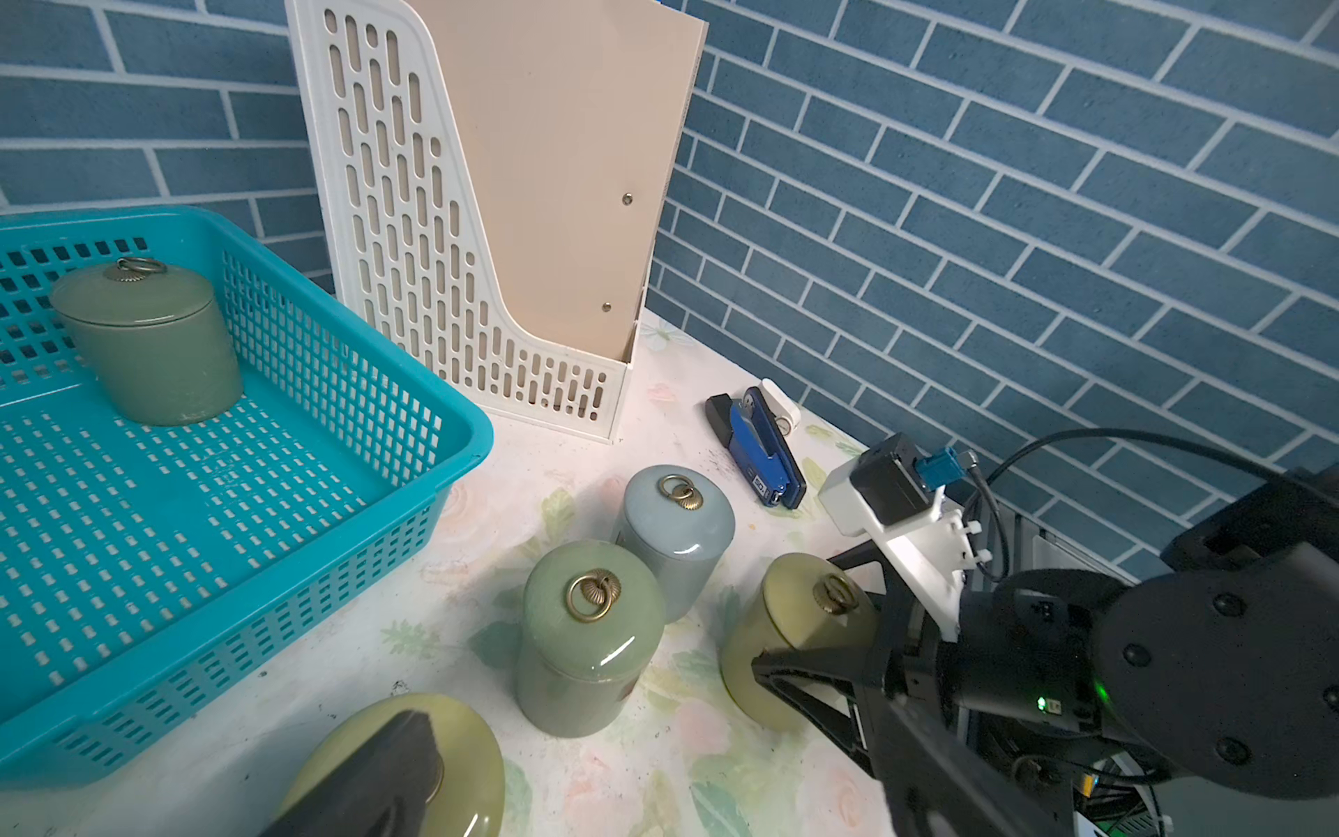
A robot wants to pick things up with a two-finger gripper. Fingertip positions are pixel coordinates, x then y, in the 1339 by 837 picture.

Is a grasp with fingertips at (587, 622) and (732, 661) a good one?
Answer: No

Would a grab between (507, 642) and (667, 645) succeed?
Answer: Yes

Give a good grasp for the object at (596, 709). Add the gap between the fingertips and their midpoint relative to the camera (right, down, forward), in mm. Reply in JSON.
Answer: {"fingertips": [[516, 593], [663, 651]], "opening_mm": 90, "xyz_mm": [-38, 95, 270]}

